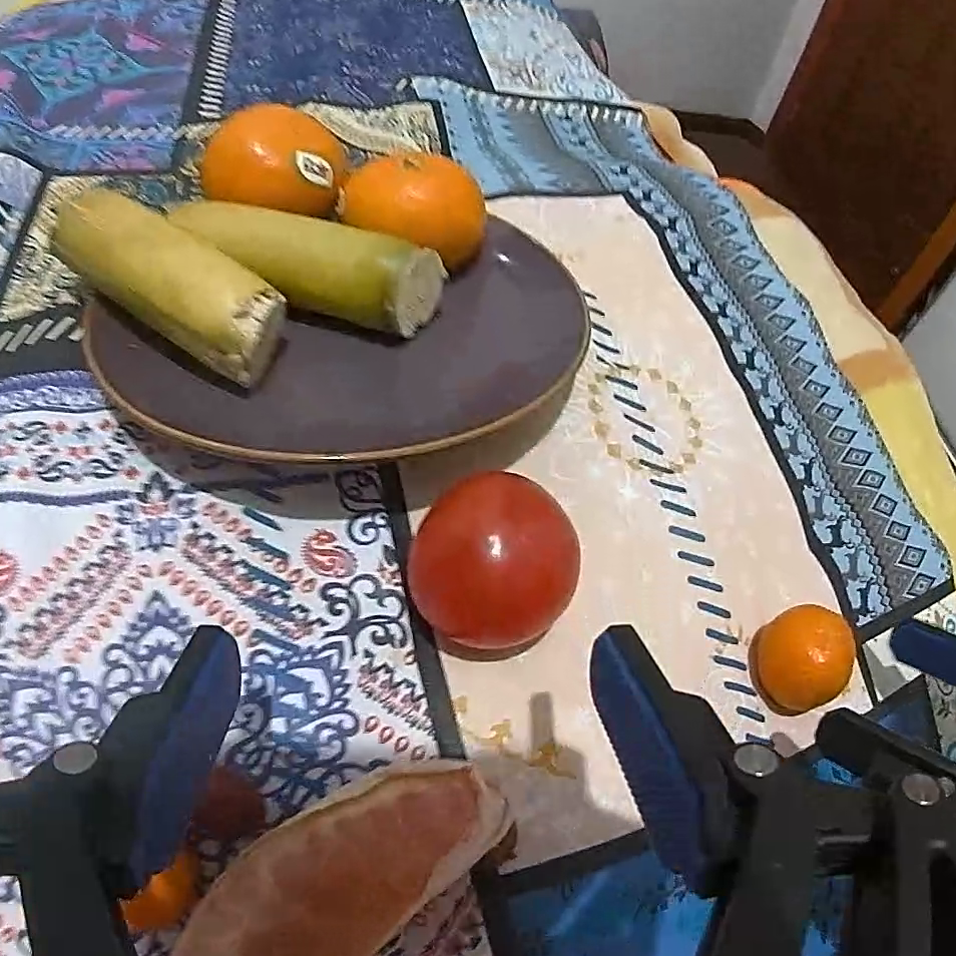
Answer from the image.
Relative to the small orange located at <419, 197>, does the red tomato located at <492, 569> belong to the background or the foreground of the shot? Answer: the foreground
Under the convention that brightness falls off with distance from the lens in a depth image, which object shows up more brightly, the small orange located at <419, 197> or the red tomato located at <492, 569>? Answer: the red tomato
